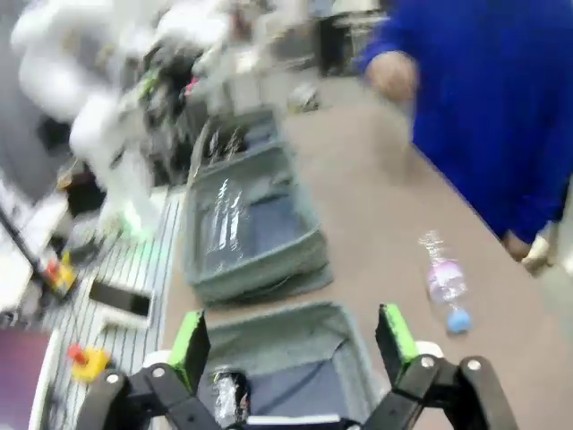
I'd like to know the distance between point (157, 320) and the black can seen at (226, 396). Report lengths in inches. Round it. Approximately 16 inches
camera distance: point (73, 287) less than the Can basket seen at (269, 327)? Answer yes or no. No
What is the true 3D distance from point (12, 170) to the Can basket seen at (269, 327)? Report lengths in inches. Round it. Approximately 166 inches
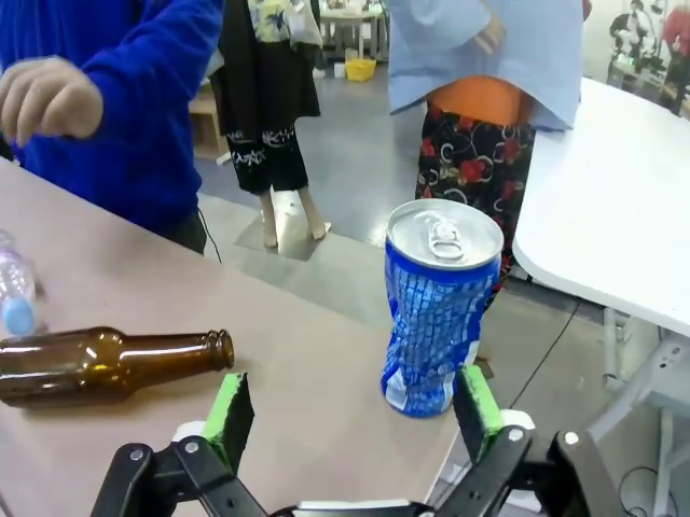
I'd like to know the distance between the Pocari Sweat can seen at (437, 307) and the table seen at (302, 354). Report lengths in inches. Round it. Approximately 5 inches
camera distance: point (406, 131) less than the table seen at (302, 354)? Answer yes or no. No
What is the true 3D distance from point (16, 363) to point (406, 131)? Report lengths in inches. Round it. Approximately 116 inches
